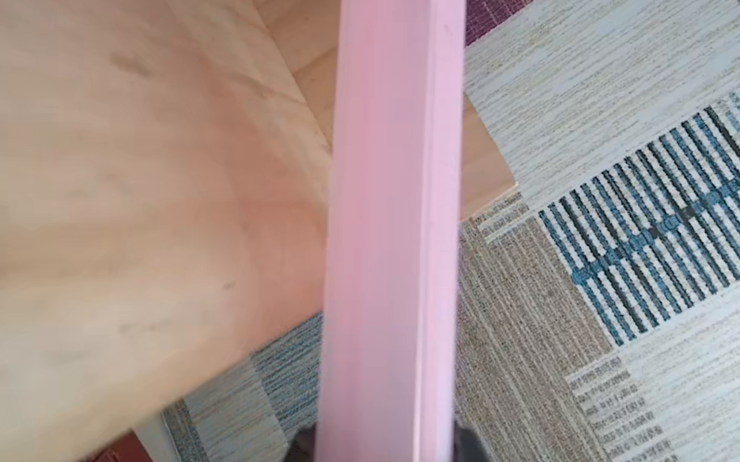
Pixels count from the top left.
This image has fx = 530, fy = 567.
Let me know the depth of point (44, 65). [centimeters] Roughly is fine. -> Approximately 7 centimeters.
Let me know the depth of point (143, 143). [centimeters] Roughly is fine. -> Approximately 8 centimeters.
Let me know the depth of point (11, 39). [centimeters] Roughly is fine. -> Approximately 6 centimeters.
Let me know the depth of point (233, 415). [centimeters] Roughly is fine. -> Approximately 74 centimeters.
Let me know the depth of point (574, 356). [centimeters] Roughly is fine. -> Approximately 61 centimeters.
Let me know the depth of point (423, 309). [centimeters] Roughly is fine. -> Approximately 8 centimeters.
